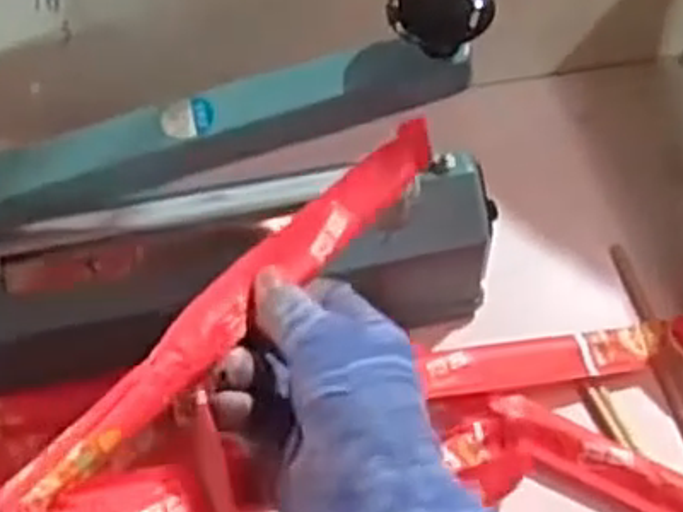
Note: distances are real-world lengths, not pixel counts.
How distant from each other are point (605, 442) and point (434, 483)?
0.219 metres

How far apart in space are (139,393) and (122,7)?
289 mm

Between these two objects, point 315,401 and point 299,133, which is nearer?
point 315,401

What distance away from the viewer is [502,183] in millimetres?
671

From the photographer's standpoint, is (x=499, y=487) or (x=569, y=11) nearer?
(x=499, y=487)

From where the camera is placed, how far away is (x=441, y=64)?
48.6 centimetres

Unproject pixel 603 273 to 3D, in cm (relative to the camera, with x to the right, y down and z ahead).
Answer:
(15.2, 1.0, 62.4)

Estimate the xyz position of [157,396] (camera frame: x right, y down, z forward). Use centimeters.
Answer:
(-6.5, 5.0, 38.0)

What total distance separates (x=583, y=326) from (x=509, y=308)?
0.138 feet

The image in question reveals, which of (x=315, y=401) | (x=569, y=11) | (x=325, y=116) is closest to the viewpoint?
(x=315, y=401)

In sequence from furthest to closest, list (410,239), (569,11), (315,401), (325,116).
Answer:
(569,11), (410,239), (325,116), (315,401)

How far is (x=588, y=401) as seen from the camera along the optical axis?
571 mm

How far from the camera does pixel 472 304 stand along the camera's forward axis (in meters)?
0.594

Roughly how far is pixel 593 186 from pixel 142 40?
291 millimetres

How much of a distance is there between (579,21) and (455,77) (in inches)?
9.35

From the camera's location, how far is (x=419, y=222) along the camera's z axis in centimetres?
55.0

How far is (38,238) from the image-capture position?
1.644 ft

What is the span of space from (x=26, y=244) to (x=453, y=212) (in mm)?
213

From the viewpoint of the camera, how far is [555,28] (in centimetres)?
68.9

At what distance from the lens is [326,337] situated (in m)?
0.378

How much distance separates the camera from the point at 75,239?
0.513m

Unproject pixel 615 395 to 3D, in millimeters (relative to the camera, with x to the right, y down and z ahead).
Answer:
(148, 75, 579)

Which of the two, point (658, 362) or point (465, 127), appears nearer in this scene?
point (658, 362)
